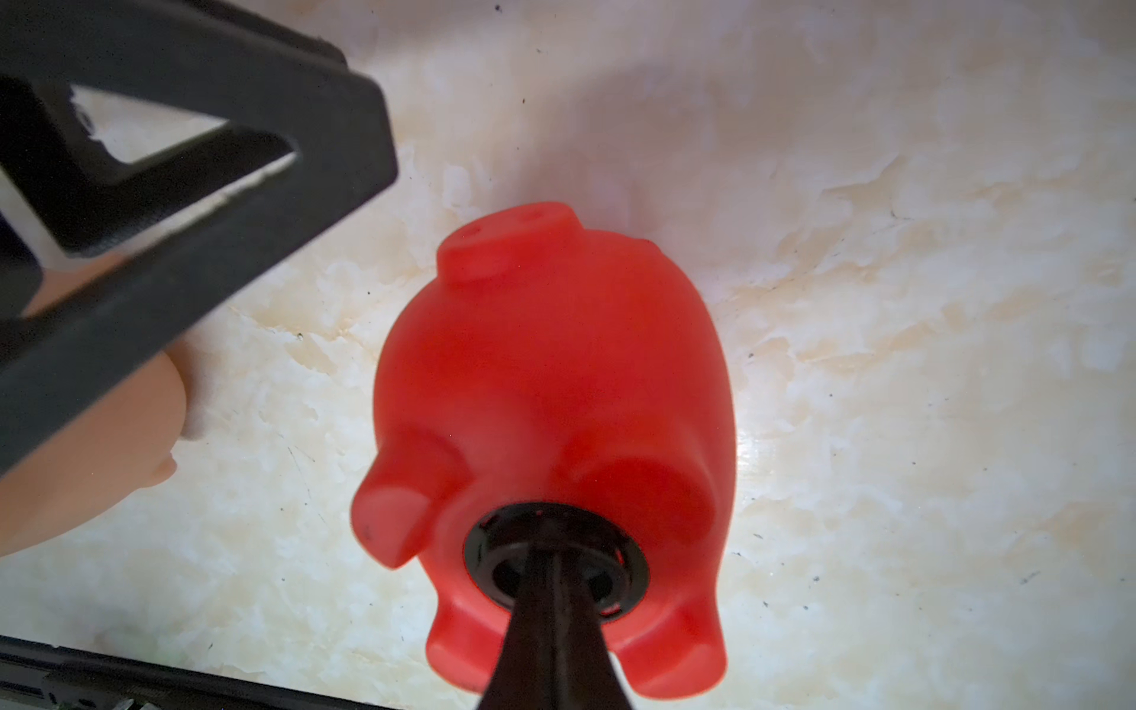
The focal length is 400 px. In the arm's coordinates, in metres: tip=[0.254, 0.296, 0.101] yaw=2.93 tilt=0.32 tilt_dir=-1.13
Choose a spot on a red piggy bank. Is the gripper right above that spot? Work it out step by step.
Red piggy bank: at (553, 369)
Going straight down, the gripper lands at: (596, 416)
Gap right in the image ≈ 0.000 m
Gap up in the image ≈ 0.047 m
Image right, in the arm's axes = (cos(yaw), sin(yaw)) = (cos(2.93), sin(2.93)) = (-0.978, 0.210)
Image up, in the arm's axes = (-sin(yaw), cos(yaw)) = (-0.210, -0.978)
Move = gap right × image right + gap up × image up = 0.000 × (-0.978, 0.210) + 0.047 × (-0.210, -0.978) = (-0.010, -0.046) m
Target = tip + move = (0.254, 0.296) + (-0.010, -0.046) = (0.244, 0.250) m
Distance to move = √((-0.010)² + (-0.046)²) = 0.047 m
Lined up (within 0.02 m)? 0.047 ≥ 0.02, so no
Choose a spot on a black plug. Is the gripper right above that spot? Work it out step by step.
Black plug: at (485, 556)
Going straight down, the gripper lands at: (596, 416)
Gap right in the image ≈ -0.015 m
Gap up in the image ≈ 0.006 m (measured in the arm's xy plane; from this camera angle, the point appears below the landing spot)
Image right, in the arm's axes = (cos(yaw), sin(yaw)) = (cos(2.93), sin(2.93)) = (-0.978, 0.210)
Image up, in the arm's axes = (-sin(yaw), cos(yaw)) = (-0.210, -0.978)
Move = gap right × image right + gap up × image up = -0.015 × (-0.978, 0.210) + 0.006 × (-0.210, -0.978) = (0.013, -0.009) m
Target = tip + move = (0.254, 0.296) + (0.013, -0.009) = (0.267, 0.287) m
Distance to move = √(0.013² + (-0.009)²) = 0.016 m
Lined up (within 0.02 m)? 0.016 < 0.02, so yes
